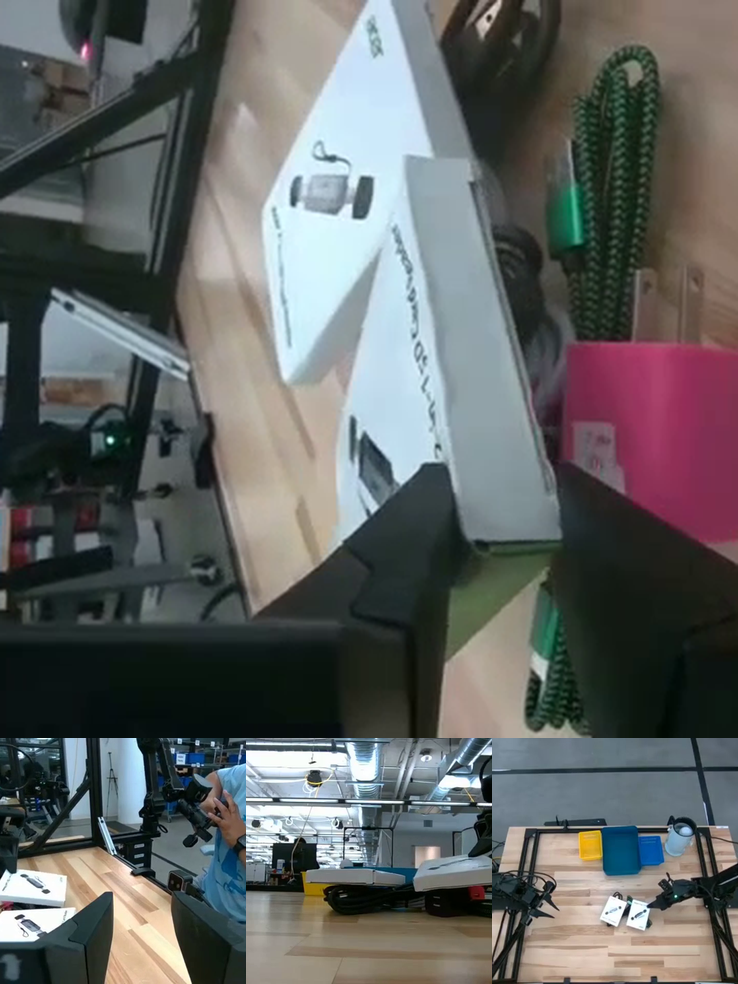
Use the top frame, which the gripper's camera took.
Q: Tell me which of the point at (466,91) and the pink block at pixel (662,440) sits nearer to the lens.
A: the pink block at pixel (662,440)
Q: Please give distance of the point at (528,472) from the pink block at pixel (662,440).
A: ~38 millimetres
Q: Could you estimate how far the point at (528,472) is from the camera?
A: ~99 millimetres
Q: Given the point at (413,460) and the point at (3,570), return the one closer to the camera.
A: the point at (413,460)
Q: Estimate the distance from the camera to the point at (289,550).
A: ~373 millimetres
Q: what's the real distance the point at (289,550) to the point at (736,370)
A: ~290 millimetres
